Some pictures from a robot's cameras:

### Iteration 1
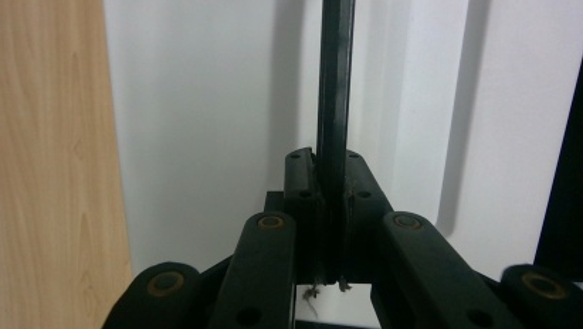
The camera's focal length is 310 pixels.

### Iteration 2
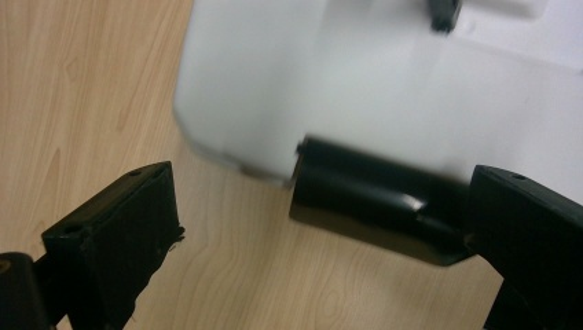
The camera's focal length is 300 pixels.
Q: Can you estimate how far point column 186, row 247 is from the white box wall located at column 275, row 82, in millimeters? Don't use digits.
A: two hundred thirteen millimetres
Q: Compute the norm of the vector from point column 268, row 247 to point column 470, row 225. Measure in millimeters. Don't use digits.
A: one hundred ninety-eight millimetres
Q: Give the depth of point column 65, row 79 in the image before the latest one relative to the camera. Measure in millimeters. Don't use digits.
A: three hundred twenty-seven millimetres
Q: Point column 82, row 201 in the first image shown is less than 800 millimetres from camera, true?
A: yep
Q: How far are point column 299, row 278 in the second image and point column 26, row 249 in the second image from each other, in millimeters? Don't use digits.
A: two hundred sixty-nine millimetres
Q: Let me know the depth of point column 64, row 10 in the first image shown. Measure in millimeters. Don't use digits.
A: three hundred fifteen millimetres
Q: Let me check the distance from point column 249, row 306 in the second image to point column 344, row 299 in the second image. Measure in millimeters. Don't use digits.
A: eighty-six millimetres
